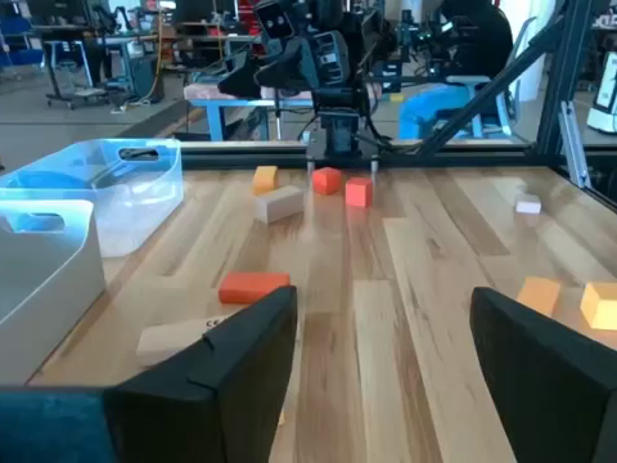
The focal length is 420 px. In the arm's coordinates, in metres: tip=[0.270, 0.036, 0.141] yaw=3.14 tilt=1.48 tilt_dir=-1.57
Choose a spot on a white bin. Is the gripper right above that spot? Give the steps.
White bin: pixel (21, 263)
Going straight down, the gripper lands: below the picture
Offset right in the picture ≈ -0.325 m
Offset up in the picture ≈ 0.246 m
Picture right, in the arm's axes = (cos(yaw), sin(yaw)) = (cos(3.14), sin(3.14)) = (-1.000, 0.002)
Picture up, in the arm's axes = (-sin(yaw), cos(yaw)) = (-0.002, -1.000)
Move = offset right × picture right + offset up × picture up = -0.325 × (-1.000, 0.002) + 0.246 × (-0.002, -1.000) = (0.325, -0.247) m
Target = tip + move = (0.270, 0.036) + (0.325, -0.247) = (0.595, -0.211) m
Distance to move = √(0.325² + (-0.247)²) = 0.408 m
Lined up (within 0.02 m)? 0.408 ≥ 0.02, so no
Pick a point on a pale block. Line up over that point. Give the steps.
Pale block: pixel (609, 306)
Going straight down, the gripper lands: below the picture
Offset right in the picture ≈ 0.192 m
Offset up in the picture ≈ 0.183 m
Picture right, in the arm's axes = (cos(yaw), sin(yaw)) = (cos(3.14), sin(3.14)) = (-1.000, 0.002)
Picture up, in the arm's axes = (-sin(yaw), cos(yaw)) = (-0.002, -1.000)
Move = offset right × picture right + offset up × picture up = 0.192 × (-1.000, 0.002) + 0.183 × (-0.002, -1.000) = (-0.192, -0.183) m
Target = tip + move = (0.270, 0.036) + (-0.192, -0.183) = (0.078, -0.147) m
Distance to move = √((-0.192)² + (-0.183)²) = 0.265 m
Lined up already (within 0.02 m)? 0.265 ≥ 0.02, so no
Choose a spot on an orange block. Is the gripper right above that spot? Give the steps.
Orange block: pixel (246, 287)
Going straight down, the gripper lands: below the picture
Offset right in the picture ≈ -0.108 m
Offset up in the picture ≈ 0.222 m
Picture right, in the arm's axes = (cos(yaw), sin(yaw)) = (cos(3.14), sin(3.14)) = (-1.000, 0.002)
Picture up, in the arm's axes = (-sin(yaw), cos(yaw)) = (-0.002, -1.000)
Move = offset right × picture right + offset up × picture up = -0.108 × (-1.000, 0.002) + 0.222 × (-0.002, -1.000) = (0.108, -0.222) m
Target = tip + move = (0.270, 0.036) + (0.108, -0.222) = (0.378, -0.186) m
Distance to move = √(0.108² + (-0.222)²) = 0.247 m
Lined up (within 0.02 m)? 0.247 ≥ 0.02, so no
